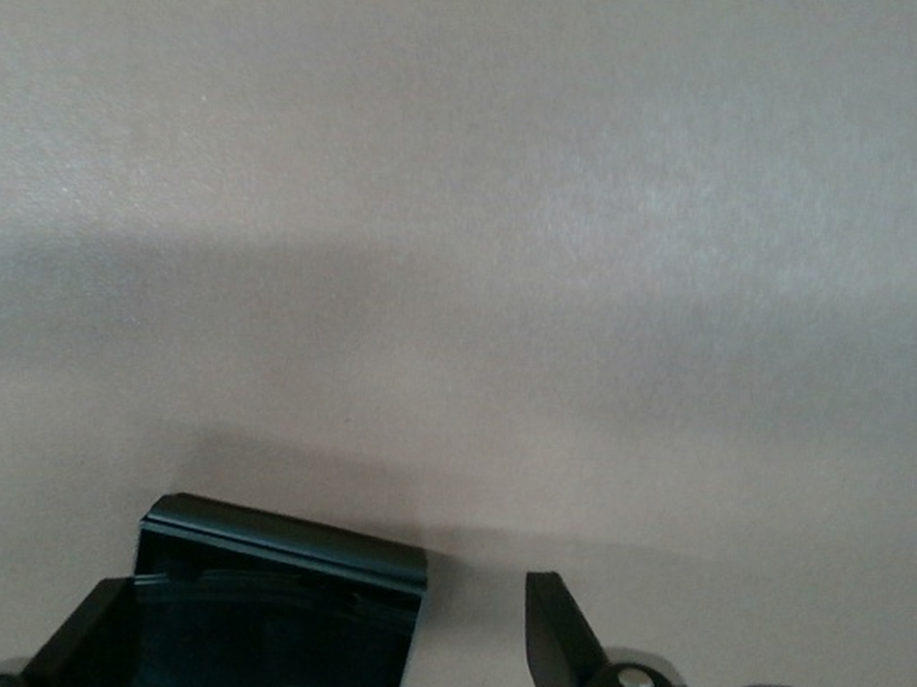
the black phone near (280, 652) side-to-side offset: left by 0.012 m
